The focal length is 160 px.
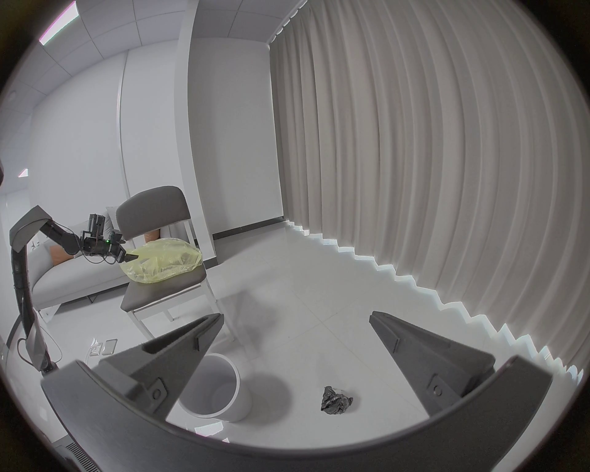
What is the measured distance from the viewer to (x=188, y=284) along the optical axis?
1.691ft

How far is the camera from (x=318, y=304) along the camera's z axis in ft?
3.079

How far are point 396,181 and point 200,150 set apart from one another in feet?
6.865

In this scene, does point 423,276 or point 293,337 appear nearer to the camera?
point 293,337

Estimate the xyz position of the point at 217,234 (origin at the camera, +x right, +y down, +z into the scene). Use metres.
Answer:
(-1.059, -0.033, 2.076)

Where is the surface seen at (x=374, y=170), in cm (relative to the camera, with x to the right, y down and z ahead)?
(58.7, -48.5, 104.9)

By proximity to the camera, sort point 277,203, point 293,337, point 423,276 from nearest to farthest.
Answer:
point 293,337 → point 423,276 → point 277,203

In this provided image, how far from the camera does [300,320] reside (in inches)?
32.89

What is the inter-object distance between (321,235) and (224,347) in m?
1.512

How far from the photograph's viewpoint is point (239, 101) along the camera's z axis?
1.664m

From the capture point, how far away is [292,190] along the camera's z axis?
2.039m

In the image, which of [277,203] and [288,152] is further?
[277,203]

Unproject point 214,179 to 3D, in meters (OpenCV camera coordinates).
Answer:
(-1.014, -0.728, 1.843)

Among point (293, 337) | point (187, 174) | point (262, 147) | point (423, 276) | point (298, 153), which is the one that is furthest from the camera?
point (262, 147)

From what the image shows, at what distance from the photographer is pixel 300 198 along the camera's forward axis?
196.3 cm

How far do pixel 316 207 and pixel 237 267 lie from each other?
1.035m

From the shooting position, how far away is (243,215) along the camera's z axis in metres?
2.183

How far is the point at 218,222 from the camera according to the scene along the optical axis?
203.4 cm

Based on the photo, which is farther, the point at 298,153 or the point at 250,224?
the point at 250,224

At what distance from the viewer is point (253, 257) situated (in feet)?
5.124

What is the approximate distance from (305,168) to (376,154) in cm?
87.3

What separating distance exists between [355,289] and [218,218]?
1854 mm

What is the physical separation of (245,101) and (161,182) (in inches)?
58.59
